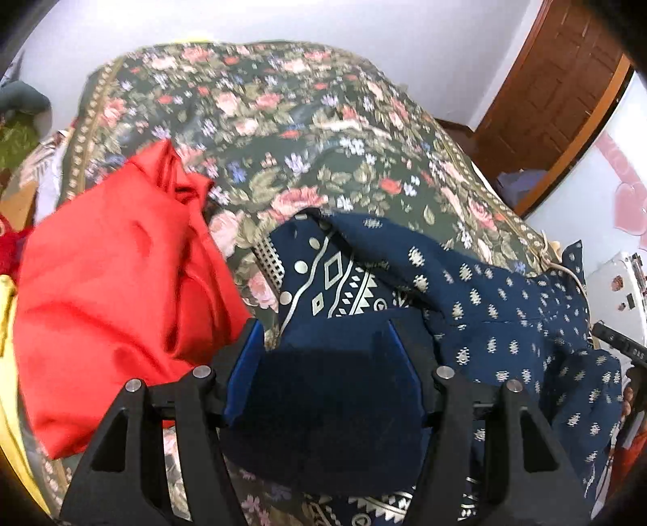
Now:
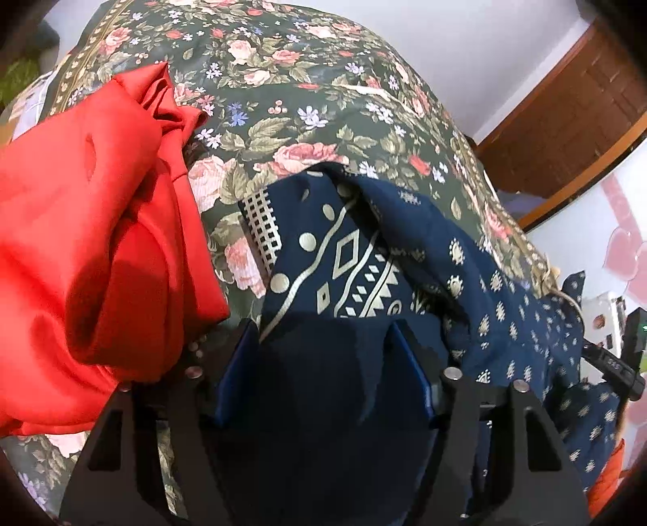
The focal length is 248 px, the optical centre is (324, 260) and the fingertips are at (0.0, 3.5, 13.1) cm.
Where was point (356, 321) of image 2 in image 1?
[345, 318]
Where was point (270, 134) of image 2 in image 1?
[266, 185]
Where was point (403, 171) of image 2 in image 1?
[374, 196]
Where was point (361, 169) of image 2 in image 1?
[338, 203]
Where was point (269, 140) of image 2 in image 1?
[266, 190]
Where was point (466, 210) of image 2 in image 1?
[440, 214]
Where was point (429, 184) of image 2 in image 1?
[401, 200]
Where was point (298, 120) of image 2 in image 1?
[286, 168]
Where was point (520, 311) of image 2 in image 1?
[500, 293]
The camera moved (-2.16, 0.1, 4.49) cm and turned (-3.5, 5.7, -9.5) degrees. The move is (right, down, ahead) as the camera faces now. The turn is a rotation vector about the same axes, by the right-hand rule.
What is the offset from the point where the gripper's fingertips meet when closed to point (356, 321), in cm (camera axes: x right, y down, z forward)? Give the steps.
Match in image 1: (345, 318)
Lens distortion: small
With the camera's turn undone = (345, 318) rotated by (3.5, -5.7, 9.5) degrees = (312, 303)
Parallax in x = 312 − 356 = -44 px
Pixels from centre = 312 − 324 = -12 px
Depth = (focal length × move right − pixels from centre × move ahead) ÷ parallax = (248 × (-2.16) − (-12) × 4.49) ÷ (-44) = (-535.68 − (-53.88)) ÷ (-44) = -481.8 ÷ (-44) = 11.0 cm
Right of the camera = (x − centre x) × depth ÷ focal length = (356 − 324) × 11.0 ÷ 248 = 1.4 cm
Down from the camera = (y − centre y) × depth ÷ focal length = (321 − 260) × 11.0 ÷ 248 = 2.7 cm
Offset = (right, down, depth) − fingertips = (1.4, 2.7, 11.0) − (0.0, 3.5, 13.1) = (1.4, -0.8, -2.1) cm
Is that point where the fingertips would close? maybe
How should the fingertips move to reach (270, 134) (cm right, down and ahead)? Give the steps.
Match in image 1: (266, 185)
Lens distortion: too large to triangulate
Estimated depth ≈ 16.5 cm
Right of the camera ≈ -4.0 cm
Down from the camera ≈ -9.4 cm
Offset = (right, down, depth) − fingertips = (-4.0, -9.4, 16.5) − (0.0, 3.5, 13.1) = (-4.0, -12.9, 3.4) cm
Is that point where the fingertips would close? no
